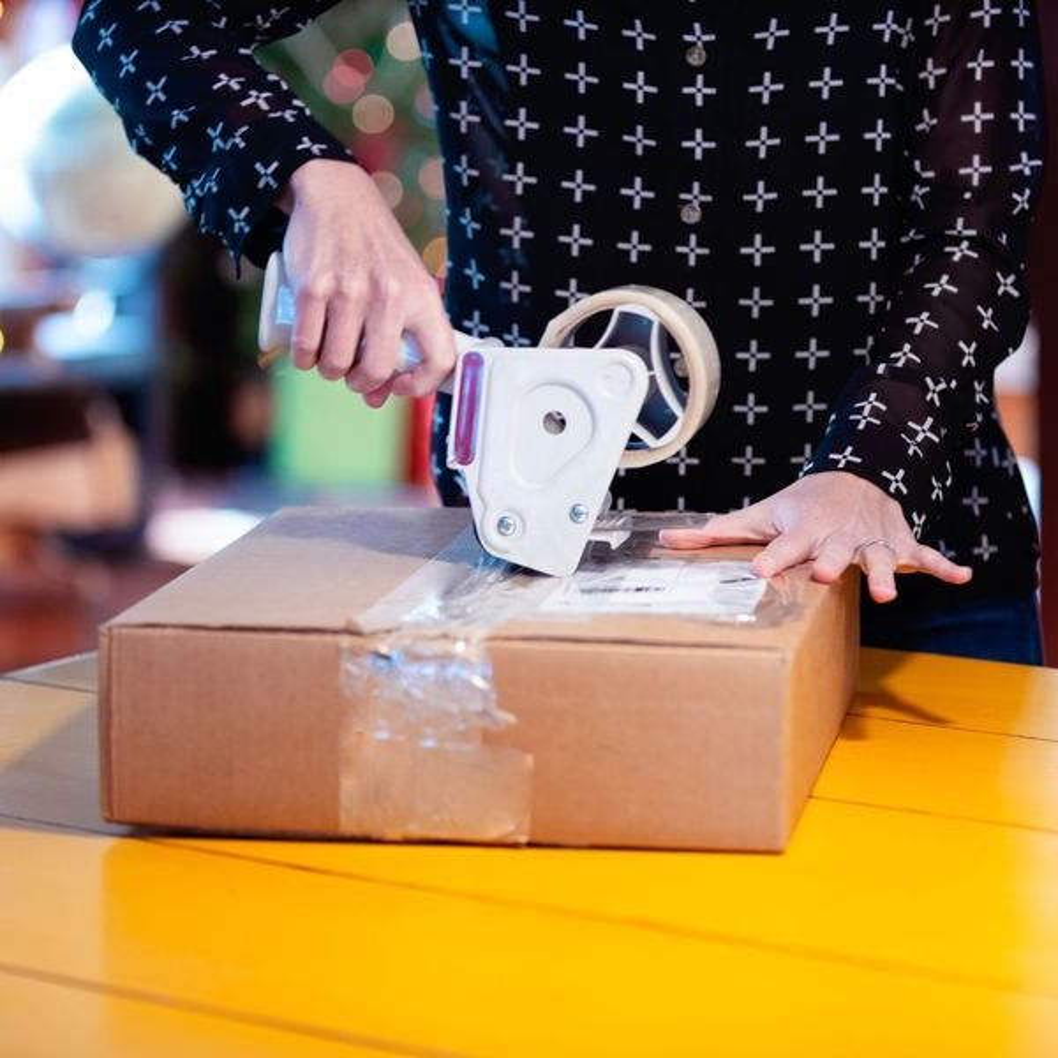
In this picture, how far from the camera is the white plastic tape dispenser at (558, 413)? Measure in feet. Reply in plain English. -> Around 4.8 ft.
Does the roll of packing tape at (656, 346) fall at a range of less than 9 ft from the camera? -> yes
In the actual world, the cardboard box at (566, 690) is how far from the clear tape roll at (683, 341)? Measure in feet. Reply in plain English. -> Around 0.7 ft.
